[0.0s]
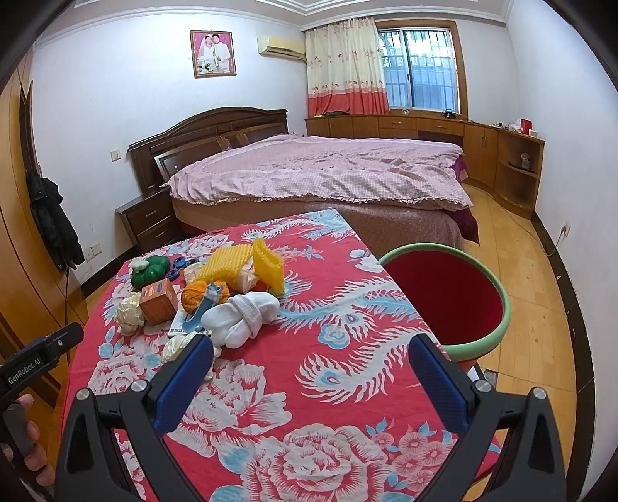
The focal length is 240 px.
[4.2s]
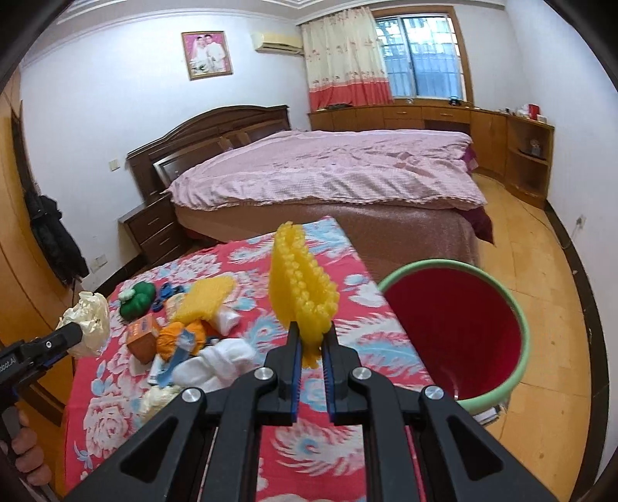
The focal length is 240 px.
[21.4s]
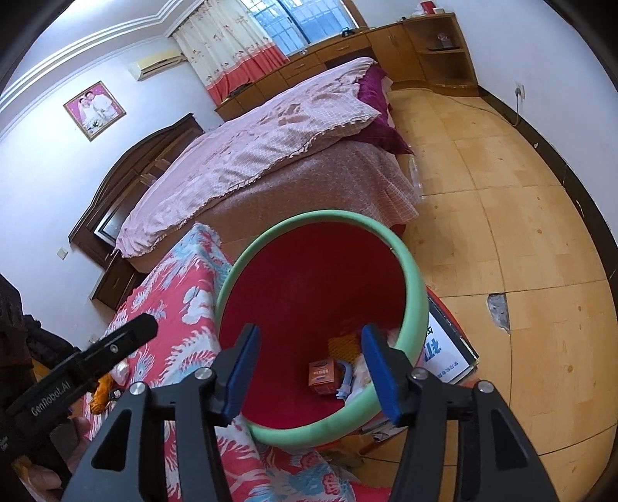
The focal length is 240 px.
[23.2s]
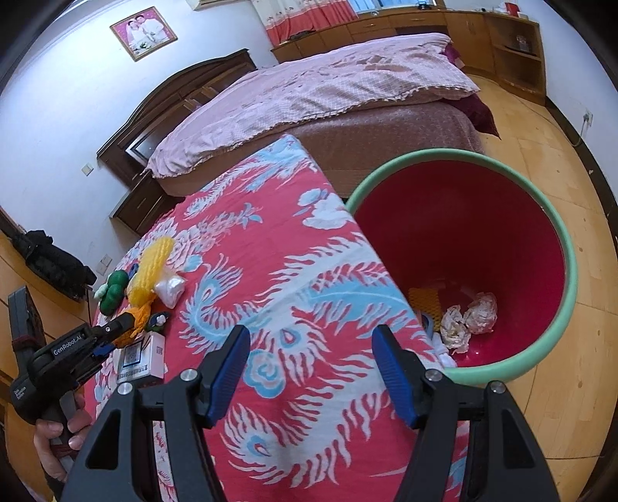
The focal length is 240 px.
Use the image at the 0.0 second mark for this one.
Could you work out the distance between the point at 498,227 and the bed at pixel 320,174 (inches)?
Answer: 61.4
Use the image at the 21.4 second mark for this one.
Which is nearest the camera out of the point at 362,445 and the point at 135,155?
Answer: point at 362,445
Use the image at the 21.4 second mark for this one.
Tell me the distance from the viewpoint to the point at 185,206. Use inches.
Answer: 36.3
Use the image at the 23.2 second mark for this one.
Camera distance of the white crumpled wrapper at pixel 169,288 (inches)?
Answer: 8.7
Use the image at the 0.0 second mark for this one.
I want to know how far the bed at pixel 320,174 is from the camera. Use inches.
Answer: 38.8
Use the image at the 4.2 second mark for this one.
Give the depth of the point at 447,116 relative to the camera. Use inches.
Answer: 78.4
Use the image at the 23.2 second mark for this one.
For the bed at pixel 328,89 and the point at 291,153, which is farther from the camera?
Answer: bed at pixel 328,89
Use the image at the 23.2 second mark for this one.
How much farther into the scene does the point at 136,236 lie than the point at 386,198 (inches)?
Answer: 55.2
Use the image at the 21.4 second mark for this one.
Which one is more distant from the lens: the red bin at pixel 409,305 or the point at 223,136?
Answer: point at 223,136
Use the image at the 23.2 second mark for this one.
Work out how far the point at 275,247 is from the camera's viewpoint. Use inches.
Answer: 8.3
